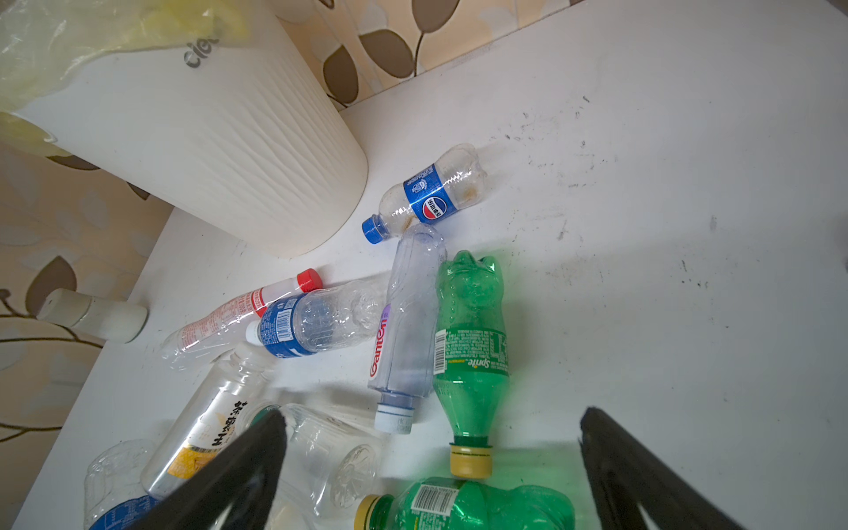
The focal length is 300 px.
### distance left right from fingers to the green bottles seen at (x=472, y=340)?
Right by 3 centimetres.

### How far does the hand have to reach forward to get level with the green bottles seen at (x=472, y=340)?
Around 11 centimetres.

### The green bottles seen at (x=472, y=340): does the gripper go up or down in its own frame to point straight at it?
Down.

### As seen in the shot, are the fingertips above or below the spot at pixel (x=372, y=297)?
Below.

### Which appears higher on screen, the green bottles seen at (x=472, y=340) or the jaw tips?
The green bottles seen at (x=472, y=340).

